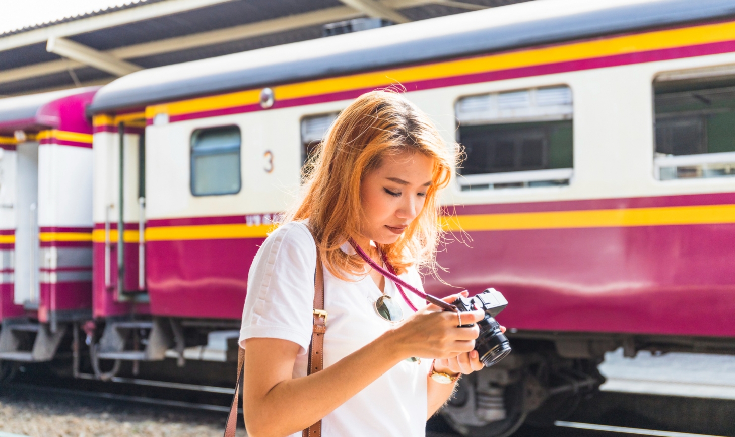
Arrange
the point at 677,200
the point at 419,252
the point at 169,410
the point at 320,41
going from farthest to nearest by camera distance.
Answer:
1. the point at 169,410
2. the point at 320,41
3. the point at 677,200
4. the point at 419,252

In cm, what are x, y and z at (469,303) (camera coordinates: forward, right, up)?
(144, 22, -18)

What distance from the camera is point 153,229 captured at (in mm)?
6105

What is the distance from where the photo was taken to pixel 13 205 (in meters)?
7.25

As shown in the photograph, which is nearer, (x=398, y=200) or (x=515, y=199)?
(x=398, y=200)

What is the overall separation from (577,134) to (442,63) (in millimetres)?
1076

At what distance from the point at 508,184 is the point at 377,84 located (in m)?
1.22

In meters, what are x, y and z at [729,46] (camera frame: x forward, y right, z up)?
(3.81, 2.06, 0.98)

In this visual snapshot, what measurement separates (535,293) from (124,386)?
5.50m

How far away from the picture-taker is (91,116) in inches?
279

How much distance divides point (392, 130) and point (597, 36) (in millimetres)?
3130

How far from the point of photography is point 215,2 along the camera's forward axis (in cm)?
846

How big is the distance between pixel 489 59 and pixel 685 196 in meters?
1.52

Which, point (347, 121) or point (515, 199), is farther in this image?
point (515, 199)

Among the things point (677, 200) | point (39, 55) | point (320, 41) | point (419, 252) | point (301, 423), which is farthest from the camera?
point (39, 55)

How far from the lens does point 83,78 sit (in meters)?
12.9

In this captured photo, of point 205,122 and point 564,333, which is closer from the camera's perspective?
point 564,333

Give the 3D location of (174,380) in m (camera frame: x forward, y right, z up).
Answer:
(8.24, -2.37, -1.99)

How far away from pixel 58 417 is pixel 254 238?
2835mm

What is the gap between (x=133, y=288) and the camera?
263 inches

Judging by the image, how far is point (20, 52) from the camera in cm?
1125

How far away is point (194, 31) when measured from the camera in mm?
10109

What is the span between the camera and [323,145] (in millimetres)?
1709
